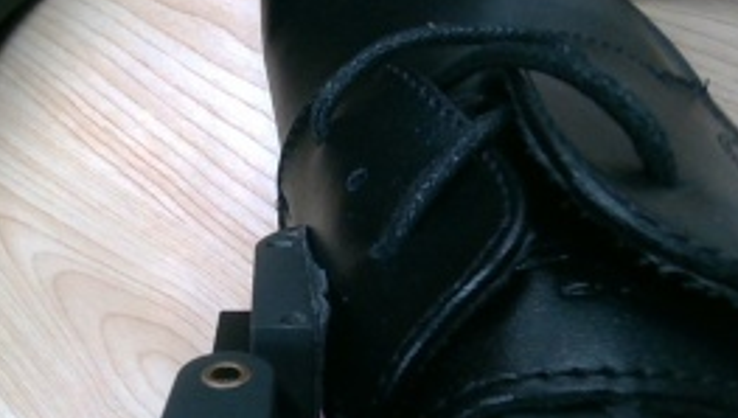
the surface at (340, 119) minus the surface at (450, 276) depth	0.029 m.
depth to the surface at (714, 248)	0.074 m.
the surface at (284, 279) depth from viewpoint	0.090 m.
distance camera to the surface at (214, 220)	0.203 m.
depth at the surface at (677, 18)	0.188 m.
lens-to-surface at (725, 262) distance	0.073 m.
